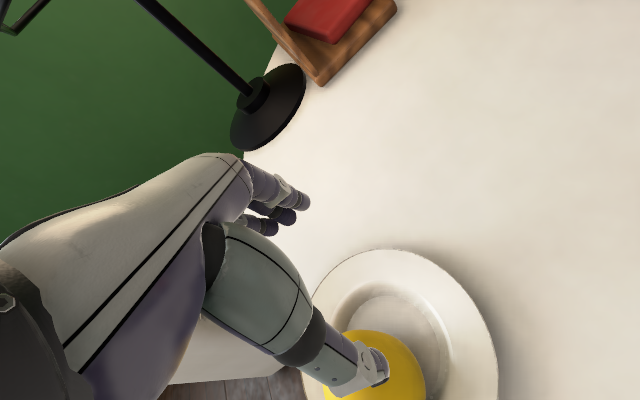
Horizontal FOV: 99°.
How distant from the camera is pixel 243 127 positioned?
0.579 meters

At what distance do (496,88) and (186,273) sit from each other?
1.175 feet

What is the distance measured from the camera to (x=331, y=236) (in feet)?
1.166

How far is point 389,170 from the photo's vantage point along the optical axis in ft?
1.128

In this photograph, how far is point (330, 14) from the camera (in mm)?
484

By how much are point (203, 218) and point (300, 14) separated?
0.614 metres

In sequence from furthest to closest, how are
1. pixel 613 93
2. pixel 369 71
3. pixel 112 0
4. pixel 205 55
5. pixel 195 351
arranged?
pixel 112 0, pixel 195 351, pixel 205 55, pixel 369 71, pixel 613 93

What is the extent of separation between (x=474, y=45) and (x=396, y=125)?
13.3 centimetres

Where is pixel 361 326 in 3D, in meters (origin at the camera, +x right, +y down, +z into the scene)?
(0.042, 0.129, 0.280)

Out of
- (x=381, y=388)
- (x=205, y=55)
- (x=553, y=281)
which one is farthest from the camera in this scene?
(x=205, y=55)

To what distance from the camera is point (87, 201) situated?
116.0cm

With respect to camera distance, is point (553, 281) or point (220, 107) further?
point (220, 107)

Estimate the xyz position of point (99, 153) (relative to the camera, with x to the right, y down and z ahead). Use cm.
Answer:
(-84.4, -17.8, 105.3)

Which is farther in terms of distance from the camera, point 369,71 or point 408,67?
point 369,71

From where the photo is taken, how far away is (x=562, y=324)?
0.655ft

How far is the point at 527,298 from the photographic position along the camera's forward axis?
0.217 m

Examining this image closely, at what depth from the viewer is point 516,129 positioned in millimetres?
274

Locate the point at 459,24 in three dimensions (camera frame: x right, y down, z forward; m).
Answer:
(0.189, -0.238, 0.373)

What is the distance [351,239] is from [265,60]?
955mm

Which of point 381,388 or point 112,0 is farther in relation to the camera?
point 112,0

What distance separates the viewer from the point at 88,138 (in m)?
1.005

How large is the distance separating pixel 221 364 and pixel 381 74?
0.927 metres

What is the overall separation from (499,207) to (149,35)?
3.553 feet
